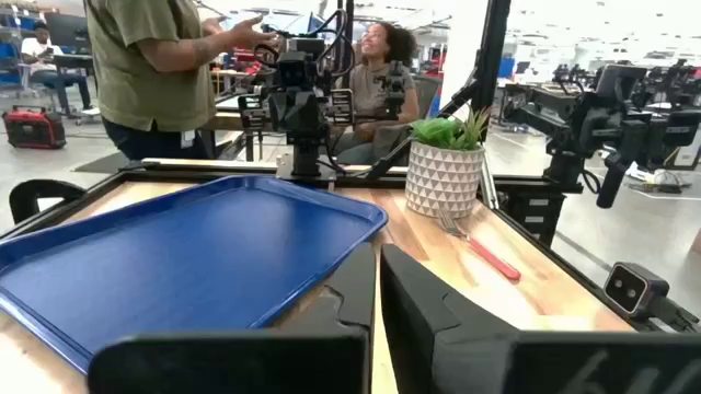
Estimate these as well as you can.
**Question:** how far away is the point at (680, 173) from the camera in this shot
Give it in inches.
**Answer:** 159.8 inches

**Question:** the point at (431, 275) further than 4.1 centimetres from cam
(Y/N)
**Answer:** Y

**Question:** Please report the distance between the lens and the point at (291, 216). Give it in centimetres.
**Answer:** 59.6 centimetres

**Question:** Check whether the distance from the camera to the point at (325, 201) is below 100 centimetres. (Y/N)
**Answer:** Y

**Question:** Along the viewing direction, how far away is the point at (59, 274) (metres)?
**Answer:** 0.399 metres

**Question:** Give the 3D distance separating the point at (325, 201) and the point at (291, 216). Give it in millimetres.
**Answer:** 75 millimetres

